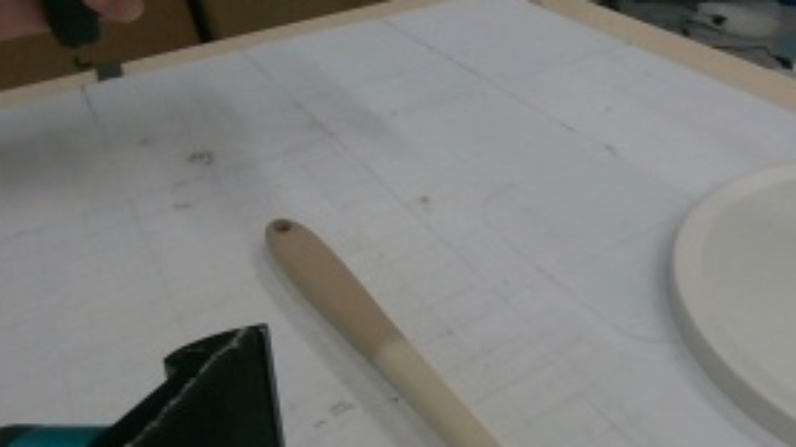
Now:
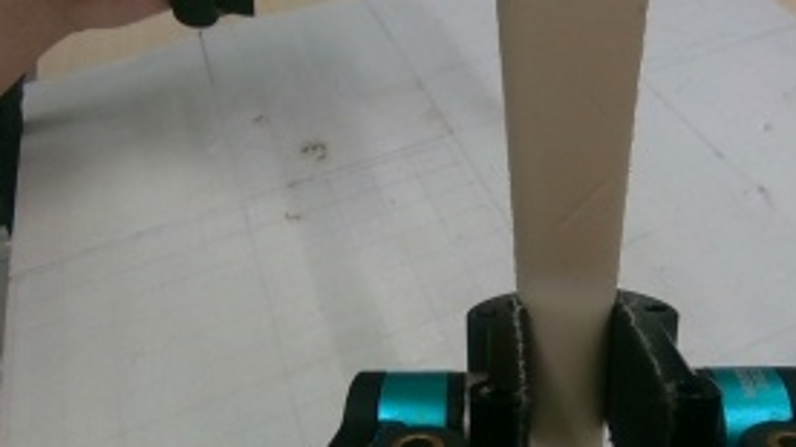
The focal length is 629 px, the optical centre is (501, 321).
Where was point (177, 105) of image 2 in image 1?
[60, 139]
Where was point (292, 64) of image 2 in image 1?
[177, 102]
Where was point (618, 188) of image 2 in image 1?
moved
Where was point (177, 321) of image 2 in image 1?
[61, 294]
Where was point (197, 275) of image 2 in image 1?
[83, 258]
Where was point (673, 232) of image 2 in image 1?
[536, 181]
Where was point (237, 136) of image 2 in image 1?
[123, 155]
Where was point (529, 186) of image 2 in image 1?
moved
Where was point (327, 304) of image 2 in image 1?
[218, 264]
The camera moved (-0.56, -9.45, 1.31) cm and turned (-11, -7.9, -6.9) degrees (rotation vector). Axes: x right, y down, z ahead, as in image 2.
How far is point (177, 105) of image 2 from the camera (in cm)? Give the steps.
In image 1: (60, 139)
Lens distortion: small
Without the rotation = (60, 139) rotated by (11, 7.9, 6.9) degrees = (180, -28)
Disparity in y = -28 - 105 = -133 px
Pixels from centre = -28 - 321 = -349 px
Depth = (focal length * move down - pixels from centre * move ahead) / disparity = (629 * (-9.45) - (-349) * 1.31) / (-133) = (-5944.05 - (-457.19)) / (-133) = -5486.86 / (-133) = 41.3 cm
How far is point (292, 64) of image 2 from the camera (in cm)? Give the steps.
In image 1: (177, 102)
Lens distortion: small
Without the rotation = (177, 102) rotated by (11, 7.9, 6.9) degrees = (292, -62)
Disparity in y = -62 - 64 = -126 px
Pixels from centre = -62 - 321 = -383 px
Depth = (focal length * move down - pixels from centre * move ahead) / disparity = (629 * (-9.45) - (-383) * 1.31) / (-126) = (-5944.05 - (-501.73)) / (-126) = -5442.32 / (-126) = 43.2 cm
